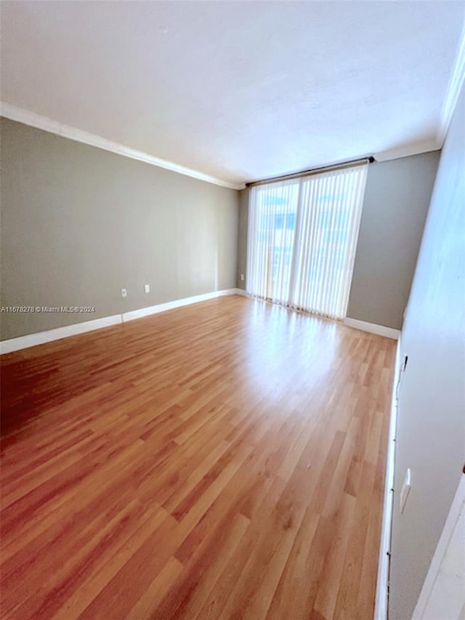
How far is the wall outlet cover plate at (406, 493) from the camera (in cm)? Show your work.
Endpoints: (410, 470), (399, 510)
True size: about 15.8 cm
Apparent size = sqrt((410 - 399)^2 + (510 - 470)^2) = 41 px
Focal length: about 230 px
Distance = focal length * true size / apparent size = 230 * 15.8 / 41 = 88.6 cm
